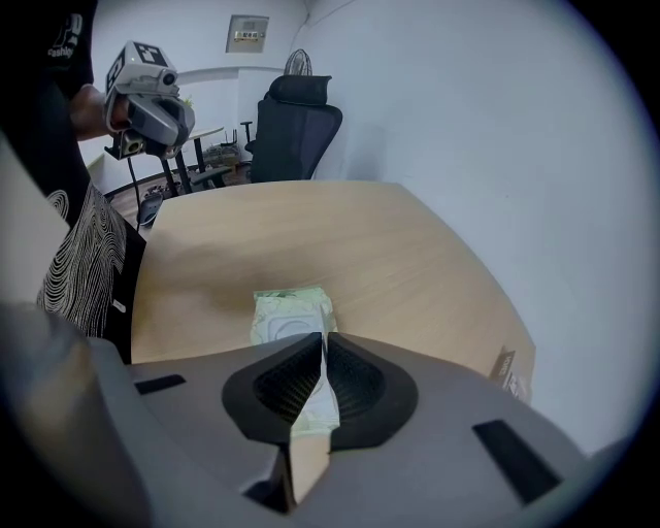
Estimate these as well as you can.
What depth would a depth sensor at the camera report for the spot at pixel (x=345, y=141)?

101.6 cm

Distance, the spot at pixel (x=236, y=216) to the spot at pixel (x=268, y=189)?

15.5 cm

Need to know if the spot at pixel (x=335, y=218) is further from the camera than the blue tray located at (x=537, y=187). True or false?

I don't see the blue tray anywhere in the frame.

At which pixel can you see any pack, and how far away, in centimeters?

(x=287, y=310), 17.8 cm

